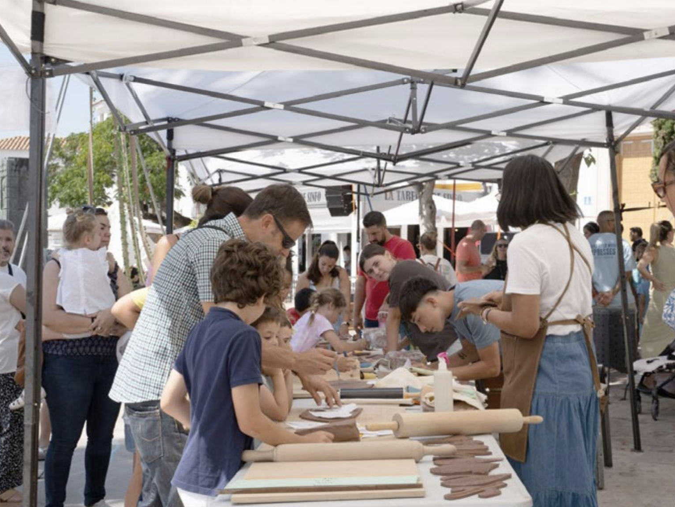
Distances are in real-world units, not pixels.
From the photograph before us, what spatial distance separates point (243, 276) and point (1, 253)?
11.1ft

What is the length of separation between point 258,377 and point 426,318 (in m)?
1.69

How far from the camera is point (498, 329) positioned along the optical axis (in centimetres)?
410

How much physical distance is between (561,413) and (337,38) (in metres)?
1.83

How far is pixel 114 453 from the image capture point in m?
6.81

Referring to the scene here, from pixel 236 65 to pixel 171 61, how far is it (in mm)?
339

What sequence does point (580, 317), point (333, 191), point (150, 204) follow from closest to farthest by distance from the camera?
point (580, 317) → point (333, 191) → point (150, 204)

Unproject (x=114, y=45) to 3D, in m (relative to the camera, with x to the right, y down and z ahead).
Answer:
(-0.93, -0.87, 3.86)

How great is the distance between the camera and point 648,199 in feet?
110

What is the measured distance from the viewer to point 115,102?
6.42m

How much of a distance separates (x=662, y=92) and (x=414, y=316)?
9.79 ft

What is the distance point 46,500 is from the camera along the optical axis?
496 cm

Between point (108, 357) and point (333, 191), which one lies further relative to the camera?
point (333, 191)

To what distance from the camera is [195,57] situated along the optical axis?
4127 millimetres

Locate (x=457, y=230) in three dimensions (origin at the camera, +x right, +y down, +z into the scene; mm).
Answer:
(3794, -738, 29478)

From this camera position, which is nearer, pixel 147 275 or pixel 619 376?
pixel 147 275

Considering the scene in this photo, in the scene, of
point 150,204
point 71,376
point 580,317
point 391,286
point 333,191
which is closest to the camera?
point 580,317

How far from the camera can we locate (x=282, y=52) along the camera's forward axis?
413cm

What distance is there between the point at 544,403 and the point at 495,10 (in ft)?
4.97

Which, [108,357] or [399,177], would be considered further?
[399,177]

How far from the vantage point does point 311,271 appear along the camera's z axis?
8225 millimetres

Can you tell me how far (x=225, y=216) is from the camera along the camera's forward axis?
3.41 meters

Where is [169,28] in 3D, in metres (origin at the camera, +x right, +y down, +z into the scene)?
(-0.68, -0.91, 3.76)
